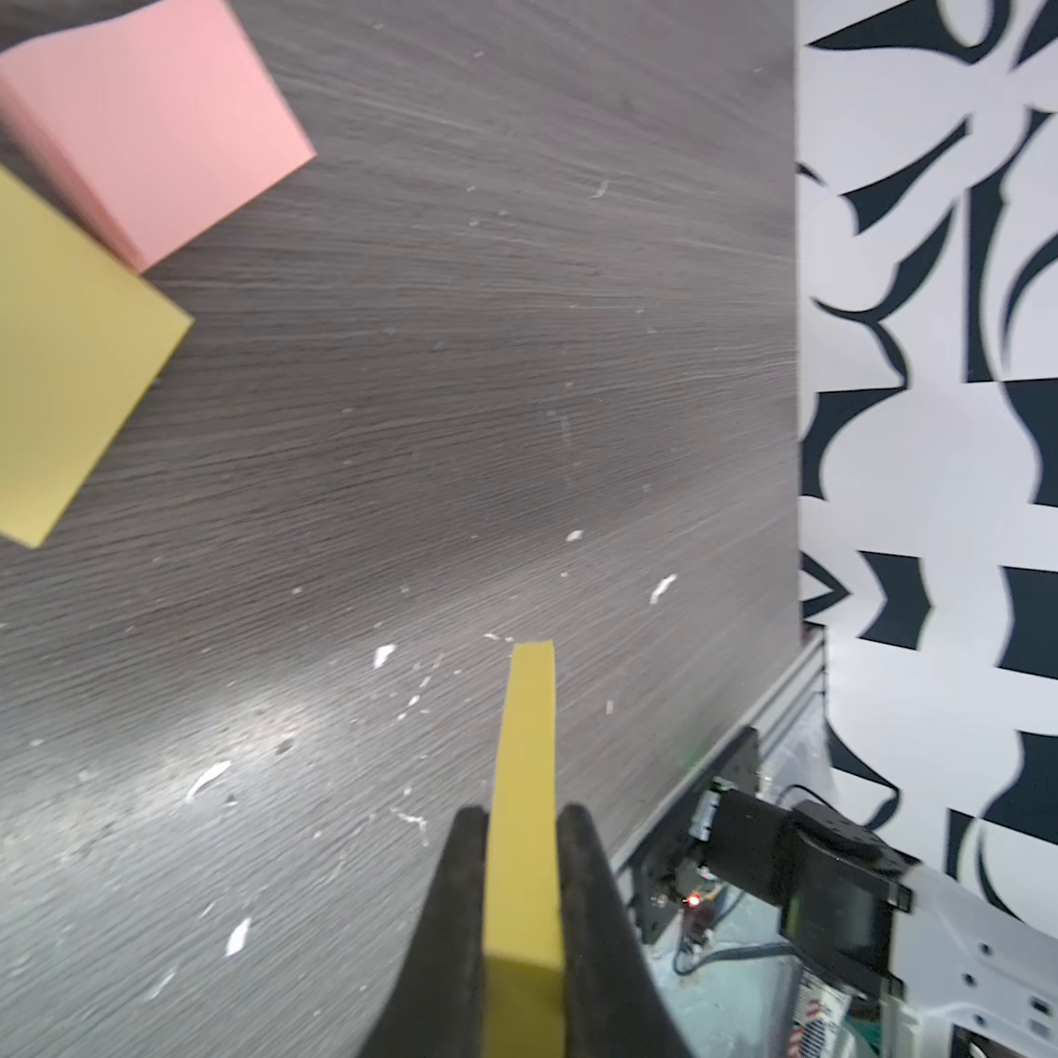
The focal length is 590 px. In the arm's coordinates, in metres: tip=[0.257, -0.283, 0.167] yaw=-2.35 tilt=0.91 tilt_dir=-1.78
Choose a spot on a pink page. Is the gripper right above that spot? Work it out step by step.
Pink page: at (145, 108)
Going straight down, the gripper lands at: (180, 664)
Offset right in the image ≈ -0.013 m
Offset up in the image ≈ 0.156 m
Image right, in the arm's axes = (cos(yaw), sin(yaw)) = (cos(-2.35), sin(-2.35)) = (-0.703, -0.711)
Image up, in the arm's axes = (-sin(yaw), cos(yaw)) = (0.711, -0.703)
Move = offset right · image right + offset up · image up = -0.013 · (-0.703, -0.711) + 0.156 · (0.711, -0.703) = (0.120, -0.100) m
New position = tip + move = (0.257, -0.283) + (0.120, -0.100) = (0.377, -0.383) m
Length of the move = √(0.120² + (-0.100)²) = 0.156 m
Lined up (within 0.02 m)? 0.156 ≥ 0.02, so no
